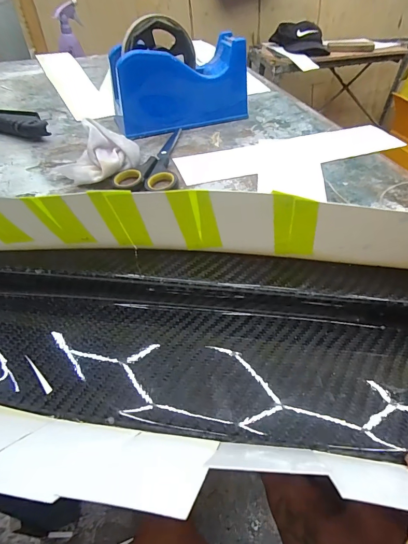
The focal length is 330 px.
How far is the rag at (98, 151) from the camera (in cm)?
31.5
